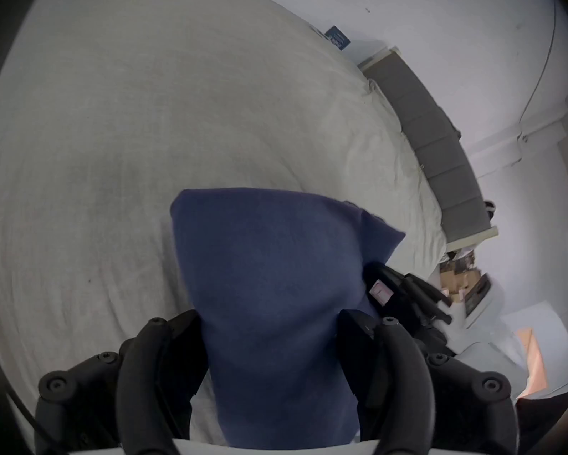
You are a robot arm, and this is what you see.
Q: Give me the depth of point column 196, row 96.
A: 13.2cm
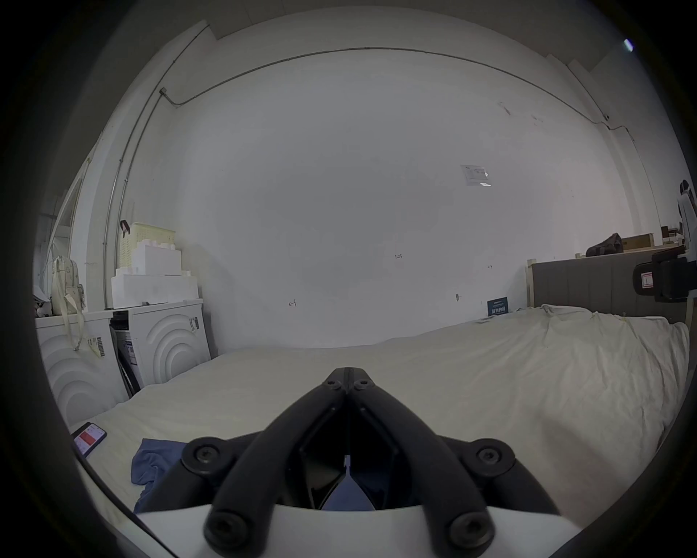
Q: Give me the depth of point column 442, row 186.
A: 114.7cm
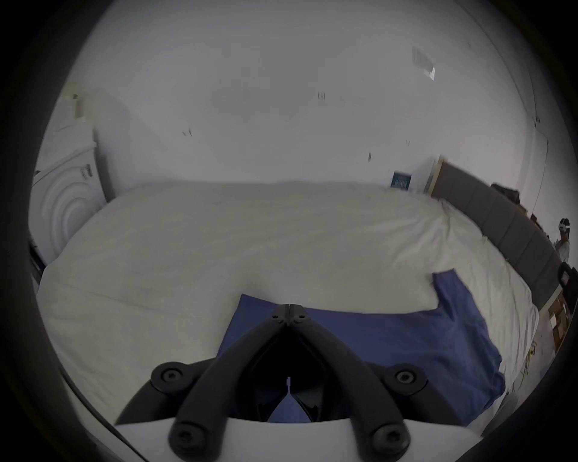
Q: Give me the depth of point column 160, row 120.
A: 56.0cm
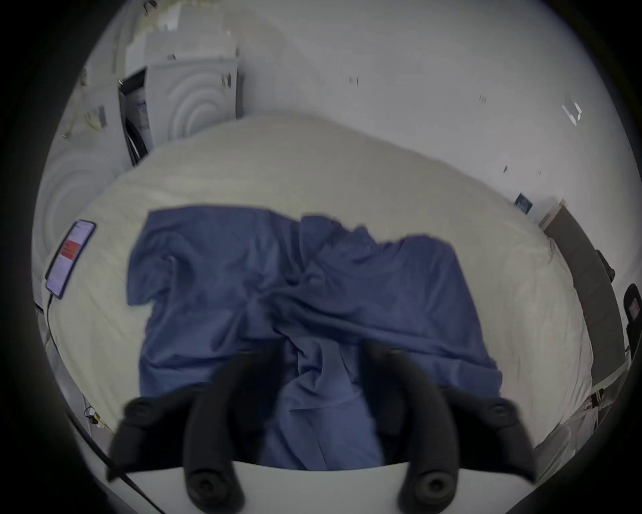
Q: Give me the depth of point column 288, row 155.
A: 39.1cm
